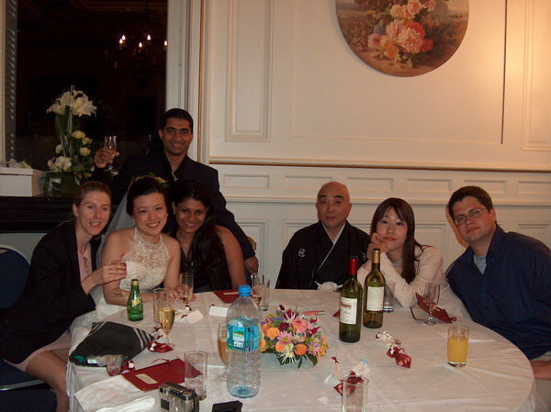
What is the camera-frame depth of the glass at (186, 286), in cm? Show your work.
Edge pixels: (186, 272), (186, 305)
Physical size across the view ≈ 13.3 cm
Size in pixels = 305 − 272 = 33 px
Focal length ≈ 590 px
Depth = focal length × physical size / size in pixels = 590 × 13.3 / 33 = 237.8 cm
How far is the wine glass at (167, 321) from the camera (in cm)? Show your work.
Edge pixels: (166, 291), (166, 343)
Physical size across the view ≈ 17.7 cm
Size in pixels = 343 − 291 = 52 px
Depth = focal length × physical size / size in pixels = 590 × 17.7 / 52 = 200.8 cm
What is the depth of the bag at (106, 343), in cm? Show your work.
Edge pixels: (71, 352), (154, 337)
Physical size across the view ≈ 27.9 cm
Size in pixels = √((154 − 71)² + (352 − 337)²) = 84 px
Depth = focal length × physical size / size in pixels = 590 × 27.9 / 84 = 196.0 cm
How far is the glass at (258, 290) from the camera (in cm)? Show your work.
Edge pixels: (259, 274), (259, 308)
Physical size across the view ≈ 13.9 cm
Size in pixels = 308 − 274 = 34 px
Depth = focal length × physical size / size in pixels = 590 × 13.9 / 34 = 241.2 cm
